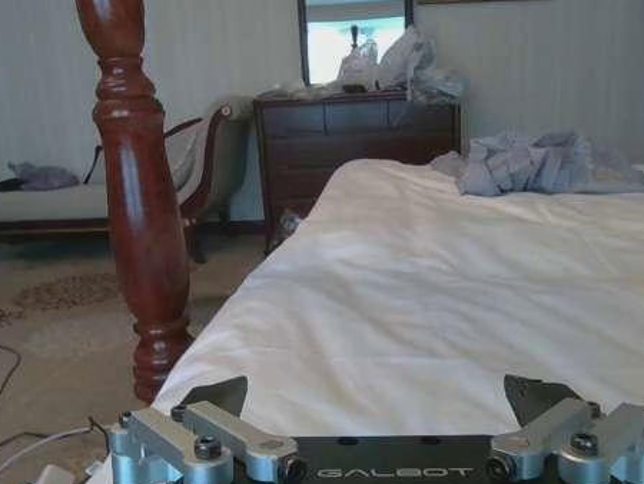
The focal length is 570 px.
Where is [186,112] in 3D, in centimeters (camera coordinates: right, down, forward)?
(-87.2, -83.8, 372.6)

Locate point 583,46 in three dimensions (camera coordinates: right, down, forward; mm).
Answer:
(1585, -1185, 3371)

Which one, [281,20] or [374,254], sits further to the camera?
[281,20]

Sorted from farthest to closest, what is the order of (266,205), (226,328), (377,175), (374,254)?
(266,205), (377,175), (374,254), (226,328)

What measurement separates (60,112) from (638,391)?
4061mm

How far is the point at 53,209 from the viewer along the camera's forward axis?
3.184 metres

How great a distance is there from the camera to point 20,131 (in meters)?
3.872

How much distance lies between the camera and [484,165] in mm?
1147

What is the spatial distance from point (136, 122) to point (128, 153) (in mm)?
41

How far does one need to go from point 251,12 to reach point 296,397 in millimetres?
3527

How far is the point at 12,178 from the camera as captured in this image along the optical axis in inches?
155.10

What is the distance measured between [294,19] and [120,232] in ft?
10.128

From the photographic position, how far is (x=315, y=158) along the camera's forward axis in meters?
3.224

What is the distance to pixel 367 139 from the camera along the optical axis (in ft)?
10.387

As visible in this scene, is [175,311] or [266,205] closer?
[175,311]

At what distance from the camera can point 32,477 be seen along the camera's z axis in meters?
1.345

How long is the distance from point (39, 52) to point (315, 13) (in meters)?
1.812

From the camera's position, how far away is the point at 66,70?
12.291 feet

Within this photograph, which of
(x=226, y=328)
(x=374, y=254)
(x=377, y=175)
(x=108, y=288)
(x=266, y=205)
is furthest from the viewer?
(x=266, y=205)

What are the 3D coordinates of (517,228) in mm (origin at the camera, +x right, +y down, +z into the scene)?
(276, -19, 785)

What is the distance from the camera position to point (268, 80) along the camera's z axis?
11.879ft

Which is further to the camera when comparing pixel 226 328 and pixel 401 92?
pixel 401 92

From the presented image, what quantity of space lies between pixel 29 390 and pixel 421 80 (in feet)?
7.714
